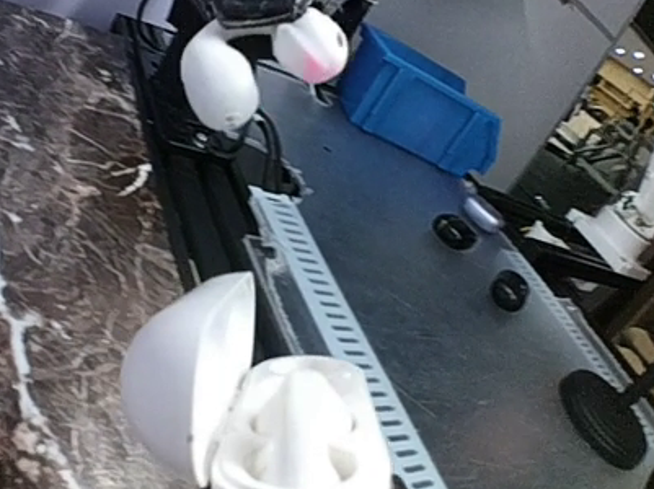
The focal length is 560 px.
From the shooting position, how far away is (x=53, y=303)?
0.844 feet

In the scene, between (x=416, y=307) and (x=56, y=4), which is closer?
(x=416, y=307)

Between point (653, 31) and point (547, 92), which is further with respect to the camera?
point (653, 31)

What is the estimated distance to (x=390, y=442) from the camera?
12.29 inches

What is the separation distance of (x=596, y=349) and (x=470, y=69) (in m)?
0.741

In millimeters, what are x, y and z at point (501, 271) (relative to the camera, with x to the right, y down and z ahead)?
(200, 32, 623)

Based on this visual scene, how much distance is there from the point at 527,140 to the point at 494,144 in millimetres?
679

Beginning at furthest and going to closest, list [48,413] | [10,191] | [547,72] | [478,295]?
[547,72]
[478,295]
[10,191]
[48,413]

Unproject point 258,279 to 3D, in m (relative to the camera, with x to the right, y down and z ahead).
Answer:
(-0.045, 0.023, 0.366)

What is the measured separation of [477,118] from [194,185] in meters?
0.489

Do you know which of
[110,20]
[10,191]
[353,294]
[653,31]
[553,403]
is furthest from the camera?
[653,31]

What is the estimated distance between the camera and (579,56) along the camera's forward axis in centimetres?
127.8

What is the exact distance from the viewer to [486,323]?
0.500 metres

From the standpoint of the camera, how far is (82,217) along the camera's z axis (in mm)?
318

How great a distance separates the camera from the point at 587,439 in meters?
0.427

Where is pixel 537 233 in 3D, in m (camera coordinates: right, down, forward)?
(0.310, -0.013, 0.786)

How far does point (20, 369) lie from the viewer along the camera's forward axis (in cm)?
21.8

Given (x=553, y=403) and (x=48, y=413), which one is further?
(x=553, y=403)

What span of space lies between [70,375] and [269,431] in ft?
0.650

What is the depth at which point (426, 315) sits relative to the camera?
0.449 metres

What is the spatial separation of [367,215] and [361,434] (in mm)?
472

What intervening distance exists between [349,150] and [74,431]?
1.655ft

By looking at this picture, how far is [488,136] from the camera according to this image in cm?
78.7
